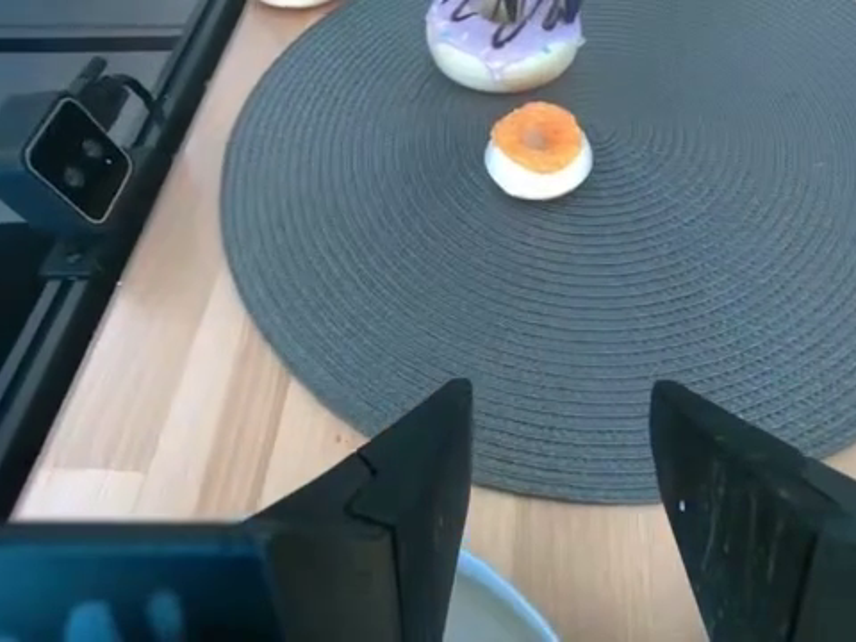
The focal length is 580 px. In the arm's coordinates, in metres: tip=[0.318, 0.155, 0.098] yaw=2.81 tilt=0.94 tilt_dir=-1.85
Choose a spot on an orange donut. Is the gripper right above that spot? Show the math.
Orange donut: pixel (535, 134)
Where the gripper would land: (567, 544)
Offset right in the picture ≈ -0.006 m
Offset up in the picture ≈ 0.167 m
Picture right, in the arm's axes = (cos(yaw), sin(yaw)) = (cos(2.81), sin(2.81)) = (-0.946, 0.326)
Picture up, in the arm's axes = (-sin(yaw), cos(yaw)) = (-0.326, -0.946)
Move = offset right * picture right + offset up * picture up = -0.006 * (-0.946, 0.326) + 0.167 * (-0.326, -0.946) = (-0.049, -0.160) m
New position = tip + move = (0.318, 0.155) + (-0.049, -0.160) = (0.269, -0.005) m
Length of the move = sqrt((-0.049)^2 + (-0.160)^2) = 0.167 m
Lined up (within 0.02 m)? 0.167 >= 0.02, so no
